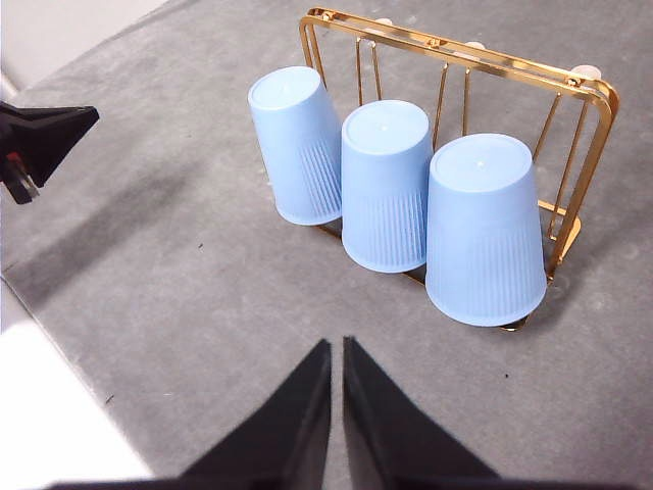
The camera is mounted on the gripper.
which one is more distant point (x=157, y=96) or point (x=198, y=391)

point (x=157, y=96)

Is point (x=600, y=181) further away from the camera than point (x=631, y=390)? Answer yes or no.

yes

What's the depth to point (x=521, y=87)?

20 inches

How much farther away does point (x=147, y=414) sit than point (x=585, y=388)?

2 inches

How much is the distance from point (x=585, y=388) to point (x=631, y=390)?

1 inch

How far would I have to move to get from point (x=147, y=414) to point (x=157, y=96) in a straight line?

18 inches

